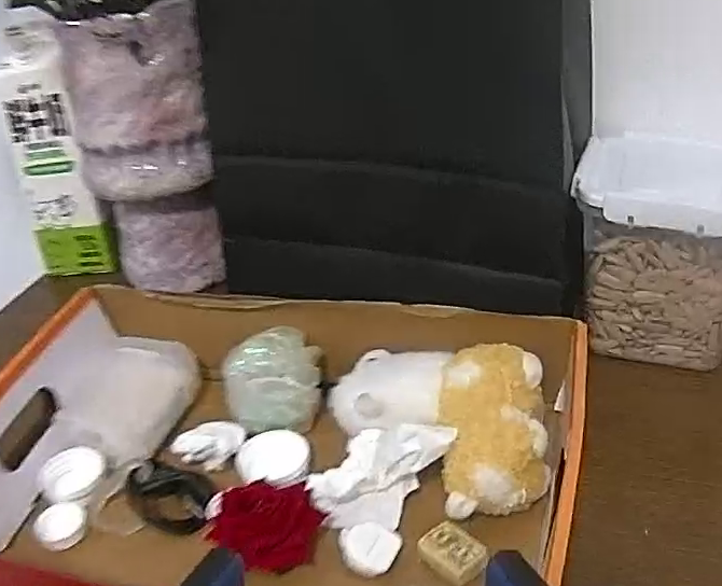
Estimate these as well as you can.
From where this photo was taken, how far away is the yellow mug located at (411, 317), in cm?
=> Can't see any yellow mug
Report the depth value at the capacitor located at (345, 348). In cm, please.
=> Not in view
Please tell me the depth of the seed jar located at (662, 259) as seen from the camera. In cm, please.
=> 46.5
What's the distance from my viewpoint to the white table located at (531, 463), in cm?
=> Not visible
